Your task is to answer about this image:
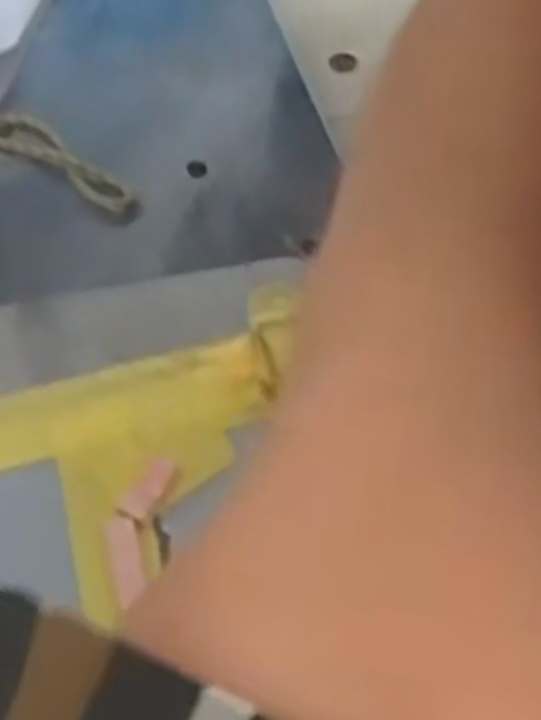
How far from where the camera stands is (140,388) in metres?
0.362

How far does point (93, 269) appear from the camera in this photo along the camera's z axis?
1.255 ft

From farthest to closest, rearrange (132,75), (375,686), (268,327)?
1. (132,75)
2. (268,327)
3. (375,686)

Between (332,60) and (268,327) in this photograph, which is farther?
(332,60)

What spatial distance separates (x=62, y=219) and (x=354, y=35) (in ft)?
0.513

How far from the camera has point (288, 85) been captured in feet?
1.408

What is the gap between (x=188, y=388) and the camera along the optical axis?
361 millimetres

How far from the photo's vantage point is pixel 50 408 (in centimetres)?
35.8

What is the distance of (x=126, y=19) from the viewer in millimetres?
446

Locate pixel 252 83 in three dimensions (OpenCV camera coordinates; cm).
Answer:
(-0.7, -10.9, 42.8)

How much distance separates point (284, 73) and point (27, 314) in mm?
146

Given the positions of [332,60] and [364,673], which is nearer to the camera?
[364,673]

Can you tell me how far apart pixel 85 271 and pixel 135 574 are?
0.109 metres

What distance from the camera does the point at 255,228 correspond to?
391 mm

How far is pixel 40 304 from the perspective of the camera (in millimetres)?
373

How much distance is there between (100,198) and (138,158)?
0.022 m

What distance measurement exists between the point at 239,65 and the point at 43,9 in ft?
0.287

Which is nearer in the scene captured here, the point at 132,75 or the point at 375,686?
the point at 375,686

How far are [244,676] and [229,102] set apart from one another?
0.322 meters

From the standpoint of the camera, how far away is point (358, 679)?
136mm

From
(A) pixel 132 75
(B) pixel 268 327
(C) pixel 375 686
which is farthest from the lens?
(A) pixel 132 75

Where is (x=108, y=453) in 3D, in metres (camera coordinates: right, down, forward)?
(-0.051, 0.029, 0.350)

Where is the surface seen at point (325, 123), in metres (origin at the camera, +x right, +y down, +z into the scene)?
(0.021, -0.091, 0.424)
